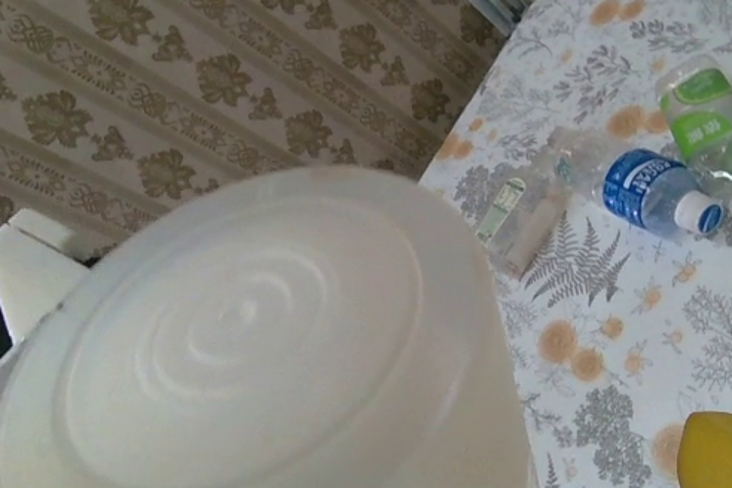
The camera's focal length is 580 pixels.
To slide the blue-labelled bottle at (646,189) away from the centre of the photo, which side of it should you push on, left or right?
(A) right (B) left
B
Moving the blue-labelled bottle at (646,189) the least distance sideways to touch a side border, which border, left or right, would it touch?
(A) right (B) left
A
